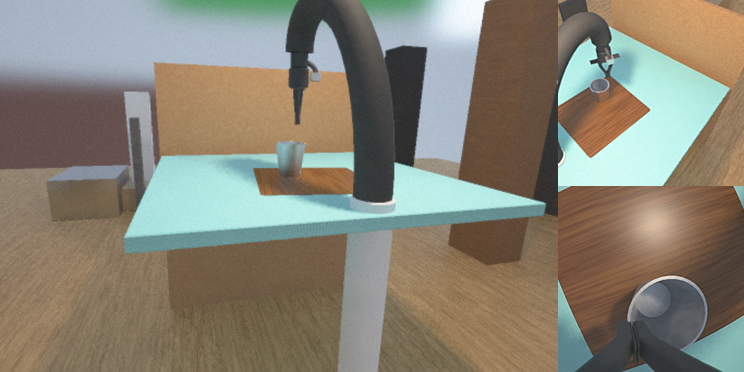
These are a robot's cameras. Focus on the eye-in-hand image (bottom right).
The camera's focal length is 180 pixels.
Judging by eye, the surface at <613, 227> is 0.26 m from the camera.
The surface at <712, 342> appears at a camera distance of 0.30 m.
The range from the camera to the cup at pixel <671, 309> is 0.27 m.
Relative to the camera, the surface at <678, 249> sits at a depth of 0.28 m.
The camera sees the surface at <743, 199> at a depth of 0.29 m.
Seen from the camera, the surface at <664, 208> lies at a depth of 0.27 m.
A straight line from the cup at pixel <671, 309> to the surface at <570, 355> would be 0.18 m long.
Measured in 3D, the distance from the surface at <743, 199> to the surface at <650, 196> is 0.18 m.
